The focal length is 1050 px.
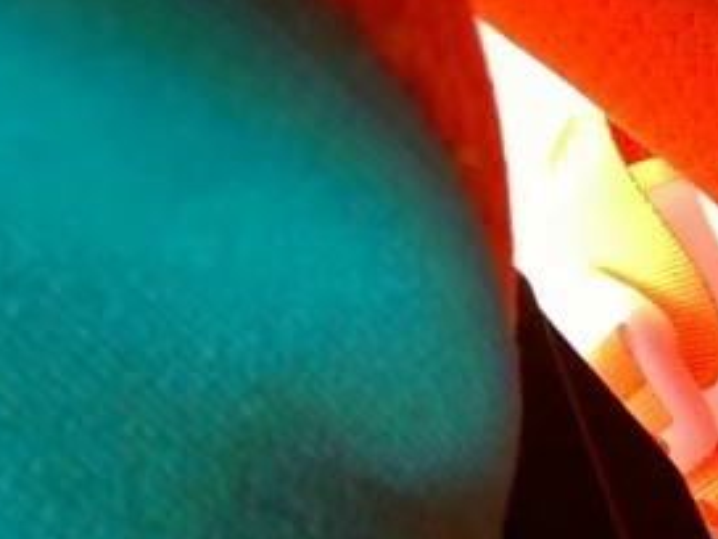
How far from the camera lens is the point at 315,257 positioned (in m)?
0.06

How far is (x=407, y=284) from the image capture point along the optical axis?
5.9cm

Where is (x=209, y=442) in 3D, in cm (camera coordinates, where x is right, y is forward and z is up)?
(-0.8, 5.5, -0.9)

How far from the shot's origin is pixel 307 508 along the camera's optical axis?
0.06 meters

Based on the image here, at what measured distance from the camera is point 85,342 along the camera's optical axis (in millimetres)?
52

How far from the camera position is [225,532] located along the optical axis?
0.182 feet

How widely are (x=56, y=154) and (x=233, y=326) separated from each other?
0.51 inches

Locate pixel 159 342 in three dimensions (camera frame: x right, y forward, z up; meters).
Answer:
(-0.010, 0.054, -0.004)

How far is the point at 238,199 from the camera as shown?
55 mm

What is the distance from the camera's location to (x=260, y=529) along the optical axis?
0.185ft

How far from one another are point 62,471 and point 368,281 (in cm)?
1.9

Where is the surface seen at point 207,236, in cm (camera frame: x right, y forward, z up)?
(-0.8, 5.5, 0.2)

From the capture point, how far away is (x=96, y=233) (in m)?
0.05

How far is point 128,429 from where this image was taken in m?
0.05
